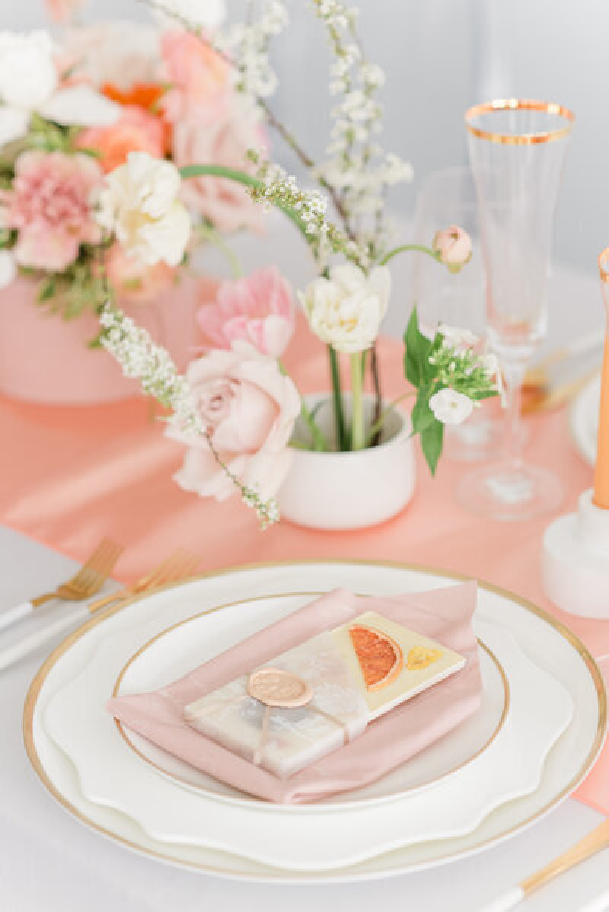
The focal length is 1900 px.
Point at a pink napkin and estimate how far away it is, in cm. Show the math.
Position in the image: (352, 755)
Opposite edges: (145, 737), (477, 658)
Span in pixels = sqrt((477 - 145)^2 + (737 - 658)^2) = 341 px
Actual span: about 17.3 cm
Distance from the camera = focal length * actual span / span in pixels = 1900 * 17.3 / 341 = 96.4 cm
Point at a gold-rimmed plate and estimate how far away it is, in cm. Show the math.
Position in the image: (390, 786)
Opposite edges: (116, 682), (491, 743)
Span in pixels = sqrt((491 - 116)^2 + (743 - 682)^2) = 380 px
Actual span: about 19.3 cm
Distance from the camera = focal length * actual span / span in pixels = 1900 * 19.3 / 380 = 96.5 cm
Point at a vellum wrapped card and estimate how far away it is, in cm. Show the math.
Position in the image: (322, 691)
Opposite edges: (206, 734), (443, 646)
Span in pixels = sqrt((443 - 206)^2 + (734 - 646)^2) = 253 px
Actual span: about 12.8 cm
Distance from the camera = focal length * actual span / span in pixels = 1900 * 12.8 / 253 = 96.1 cm
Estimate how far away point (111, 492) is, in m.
1.307
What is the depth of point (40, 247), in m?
1.304
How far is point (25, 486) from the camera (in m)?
1.318
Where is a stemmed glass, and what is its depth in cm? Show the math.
Position in the image: (516, 276)
Opposite edges: (510, 516), (519, 102)
Span in pixels = sqrt((519 - 510)^2 + (516 - 102)^2) = 414 px
Actual span: about 25.5 cm
Distance from the camera = focal length * actual span / span in pixels = 1900 * 25.5 / 414 = 117.0 cm
